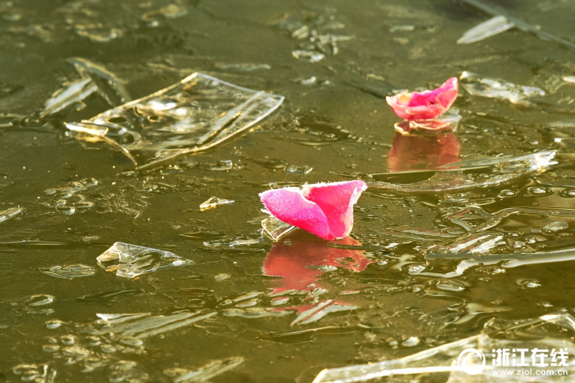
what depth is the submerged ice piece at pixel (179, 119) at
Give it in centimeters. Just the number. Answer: 49.0
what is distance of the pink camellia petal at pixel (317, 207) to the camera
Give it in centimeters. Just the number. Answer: 37.3
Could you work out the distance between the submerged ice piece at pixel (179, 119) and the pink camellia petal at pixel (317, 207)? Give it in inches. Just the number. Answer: 5.6
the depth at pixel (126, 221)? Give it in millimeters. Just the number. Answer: 400
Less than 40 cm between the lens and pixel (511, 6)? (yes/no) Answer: no
